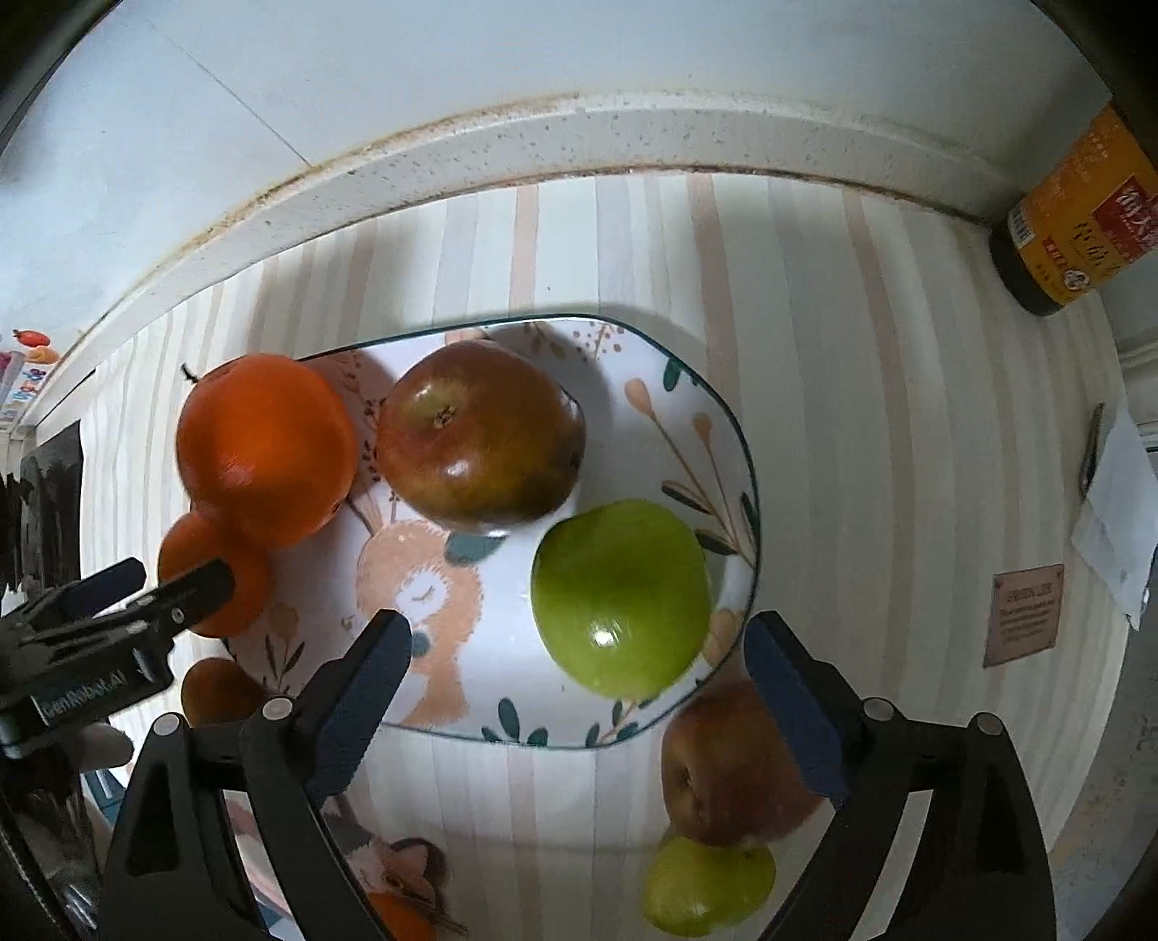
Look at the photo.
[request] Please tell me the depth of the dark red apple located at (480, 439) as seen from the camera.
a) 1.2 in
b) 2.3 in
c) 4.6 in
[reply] c
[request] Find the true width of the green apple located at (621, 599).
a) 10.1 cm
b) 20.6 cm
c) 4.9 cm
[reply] c
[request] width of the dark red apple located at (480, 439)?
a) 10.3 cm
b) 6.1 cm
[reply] b
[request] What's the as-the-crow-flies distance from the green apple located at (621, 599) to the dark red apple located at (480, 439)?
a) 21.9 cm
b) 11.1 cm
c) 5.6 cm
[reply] c
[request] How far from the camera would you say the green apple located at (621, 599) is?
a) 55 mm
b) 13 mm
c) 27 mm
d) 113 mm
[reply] d
